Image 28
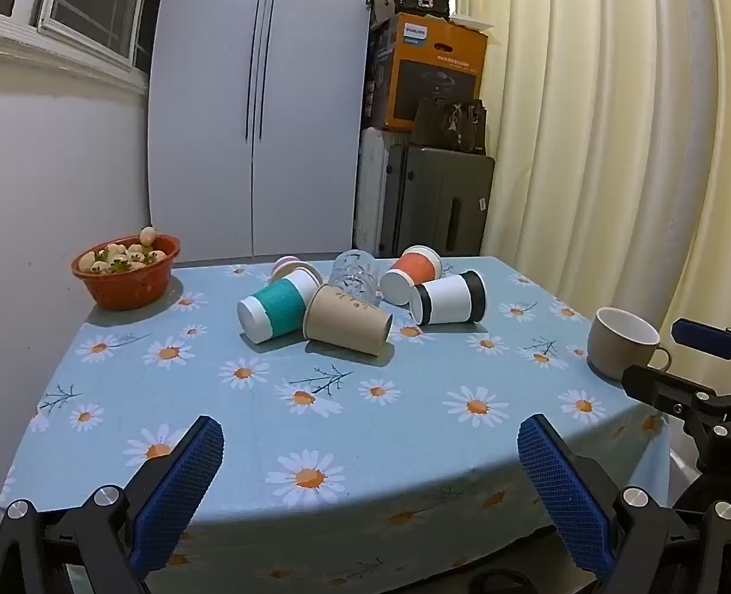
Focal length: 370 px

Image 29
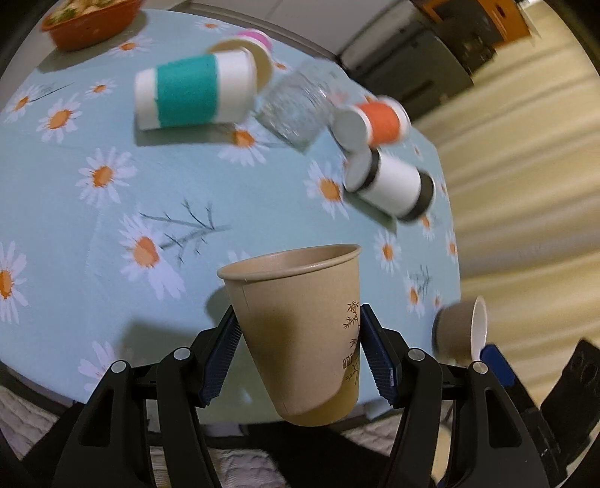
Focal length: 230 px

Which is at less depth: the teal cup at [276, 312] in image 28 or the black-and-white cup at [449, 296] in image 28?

the teal cup

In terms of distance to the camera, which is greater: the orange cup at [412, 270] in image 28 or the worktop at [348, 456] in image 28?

the orange cup

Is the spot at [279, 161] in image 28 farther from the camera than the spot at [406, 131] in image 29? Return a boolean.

true

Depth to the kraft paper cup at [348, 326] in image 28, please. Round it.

40 centimetres

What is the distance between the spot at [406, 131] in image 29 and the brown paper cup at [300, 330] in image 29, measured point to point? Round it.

30 centimetres

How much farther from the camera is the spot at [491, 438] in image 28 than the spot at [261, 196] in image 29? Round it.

12 centimetres

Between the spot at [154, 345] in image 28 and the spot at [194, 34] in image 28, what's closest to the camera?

the spot at [154, 345] in image 28

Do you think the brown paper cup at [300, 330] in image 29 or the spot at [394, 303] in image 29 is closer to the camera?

the brown paper cup at [300, 330] in image 29

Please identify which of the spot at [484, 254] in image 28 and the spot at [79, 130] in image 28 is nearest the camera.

the spot at [79, 130] in image 28

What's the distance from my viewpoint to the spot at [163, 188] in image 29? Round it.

15 centimetres

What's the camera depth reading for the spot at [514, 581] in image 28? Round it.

46 centimetres

